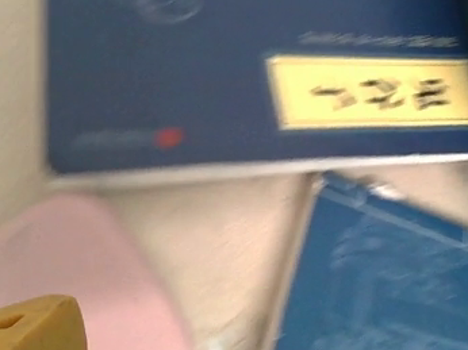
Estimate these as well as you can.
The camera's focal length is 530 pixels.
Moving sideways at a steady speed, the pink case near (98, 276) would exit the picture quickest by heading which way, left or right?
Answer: left
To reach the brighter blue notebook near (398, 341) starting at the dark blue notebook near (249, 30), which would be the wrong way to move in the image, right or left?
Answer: left
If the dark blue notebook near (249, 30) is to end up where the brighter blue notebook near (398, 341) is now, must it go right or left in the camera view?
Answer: right
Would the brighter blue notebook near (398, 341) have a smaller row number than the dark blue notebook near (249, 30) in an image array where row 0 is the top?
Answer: no
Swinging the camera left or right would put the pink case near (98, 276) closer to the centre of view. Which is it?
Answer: left
